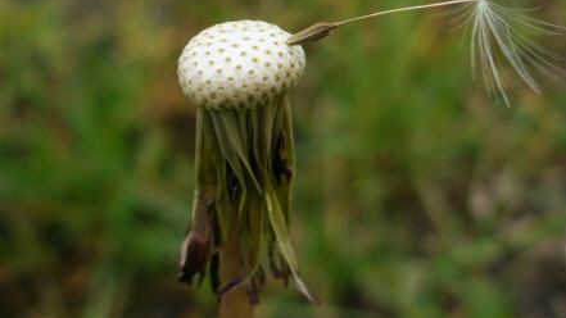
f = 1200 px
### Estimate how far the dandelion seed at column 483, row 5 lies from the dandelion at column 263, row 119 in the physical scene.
Roughly 3 cm in a straight line.

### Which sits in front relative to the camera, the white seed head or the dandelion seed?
Looks like the white seed head.

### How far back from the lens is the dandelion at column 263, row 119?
The camera is 8 cm from the dandelion at column 263, row 119.

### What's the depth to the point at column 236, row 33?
Roughly 8 cm.

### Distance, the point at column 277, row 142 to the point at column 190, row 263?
Roughly 1 cm.

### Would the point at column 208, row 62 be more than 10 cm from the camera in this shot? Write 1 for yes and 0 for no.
0

